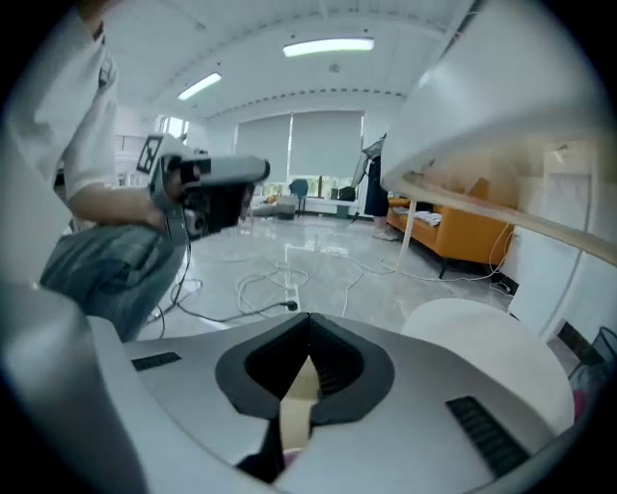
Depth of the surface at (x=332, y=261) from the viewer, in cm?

Roughly 98 cm.

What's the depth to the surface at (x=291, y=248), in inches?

Roughly 47 in.

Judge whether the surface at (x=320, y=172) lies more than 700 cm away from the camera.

No.

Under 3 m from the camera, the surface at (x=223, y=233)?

Yes.

